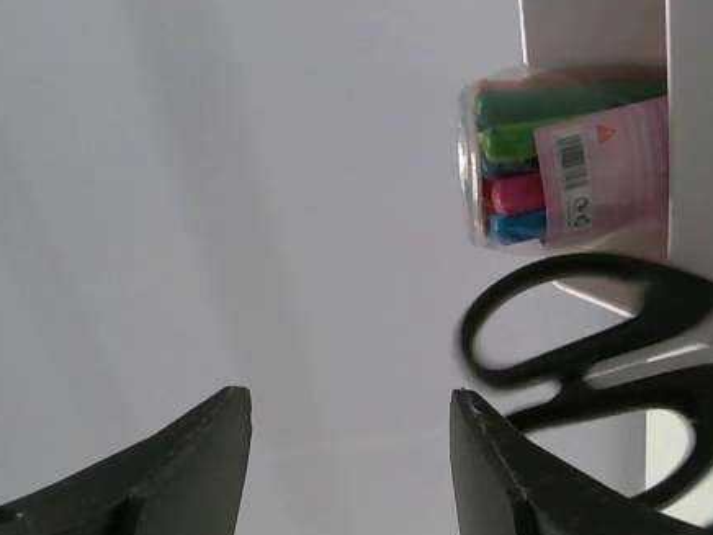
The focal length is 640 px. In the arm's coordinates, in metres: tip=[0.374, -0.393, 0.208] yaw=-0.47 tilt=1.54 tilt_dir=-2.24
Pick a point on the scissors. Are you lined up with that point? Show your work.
Scissors: pixel (697, 352)
Spot straight below the gripper: (577, 379)
Offset right in the image ≈ -0.006 m (measured parallel to the ground, though from here the point appears right of the landing spot)
Offset up in the image ≈ 0.001 m
Image right, in the arm's axes = (cos(yaw), sin(yaw)) = (cos(-0.47), sin(-0.47)) = (0.892, -0.453)
Image up, in the arm's axes = (-sin(yaw), cos(yaw)) = (0.453, 0.892)
Move = offset right * image right + offset up * image up = -0.006 * (0.892, -0.453) + 0.001 * (0.453, 0.892) = (-0.005, 0.004) m
New position = tip + move = (0.374, -0.393) + (-0.005, 0.004) = (0.369, -0.389) m
Length of the move = sqrt((-0.005)^2 + 0.004^2) = 0.006 m
Lined up (within 0.02 m)? 0.006 < 0.02, so yes
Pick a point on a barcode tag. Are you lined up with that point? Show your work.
Barcode tag: pixel (569, 144)
Spot straight below the gripper: (577, 379)
Offset right in the image ≈ -0.040 m
Offset up in the image ≈ -0.036 m (measured parallel to the ground, though from here the point appears above the landing spot)
Image right, in the arm's axes = (cos(yaw), sin(yaw)) = (cos(-0.47), sin(-0.47)) = (0.892, -0.453)
Image up, in the arm's axes = (-sin(yaw), cos(yaw)) = (0.453, 0.892)
Move = offset right * image right + offset up * image up = -0.040 * (0.892, -0.453) + (-0.036) * (0.453, 0.892) = (-0.052, -0.014) m
New position = tip + move = (0.374, -0.393) + (-0.052, -0.014) = (0.322, -0.407) m
Length of the move = sqrt((-0.052)^2 + (-0.014)^2) = 0.054 m
Lined up (within 0.02 m)? 0.054 >= 0.02, so no
